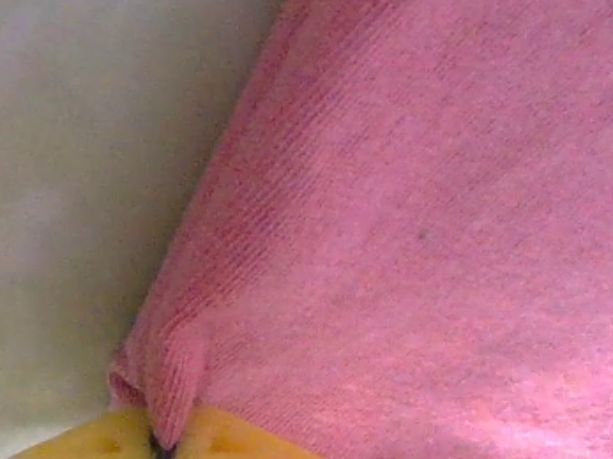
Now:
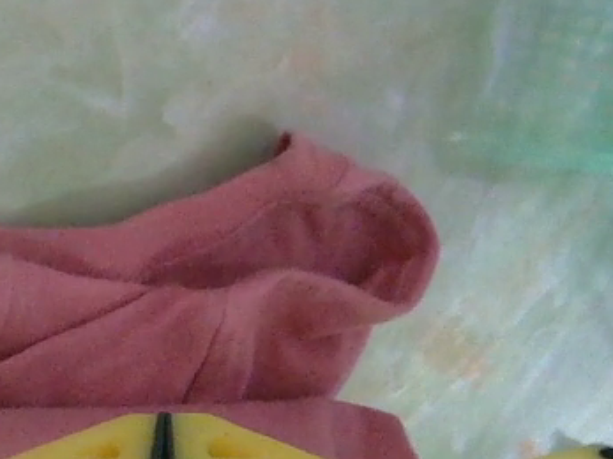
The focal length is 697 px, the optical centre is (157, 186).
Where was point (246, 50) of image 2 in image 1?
out of view
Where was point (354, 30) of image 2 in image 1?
out of view
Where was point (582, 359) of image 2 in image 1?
out of view
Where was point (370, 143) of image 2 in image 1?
out of view
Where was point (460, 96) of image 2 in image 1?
out of view
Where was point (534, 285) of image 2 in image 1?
out of view
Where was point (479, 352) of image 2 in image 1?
out of view
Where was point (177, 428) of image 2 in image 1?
on the gripper
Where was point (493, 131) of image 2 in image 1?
out of view
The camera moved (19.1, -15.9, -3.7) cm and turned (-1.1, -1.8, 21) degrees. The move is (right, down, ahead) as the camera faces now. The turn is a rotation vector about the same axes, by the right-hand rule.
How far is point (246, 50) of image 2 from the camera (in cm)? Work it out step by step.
In image 1: out of view, so can't triangulate
Depth by eye ≈ 18.5 cm
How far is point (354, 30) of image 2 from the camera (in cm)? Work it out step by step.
In image 1: out of view, so can't triangulate
Depth by eye ≈ 20.5 cm
